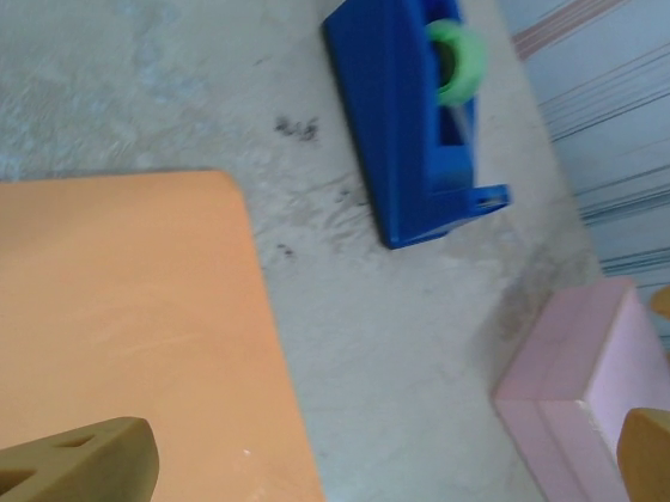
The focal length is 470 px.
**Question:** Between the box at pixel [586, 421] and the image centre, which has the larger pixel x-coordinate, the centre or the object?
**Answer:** the object

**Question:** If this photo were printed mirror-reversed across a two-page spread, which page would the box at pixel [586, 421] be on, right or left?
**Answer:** left

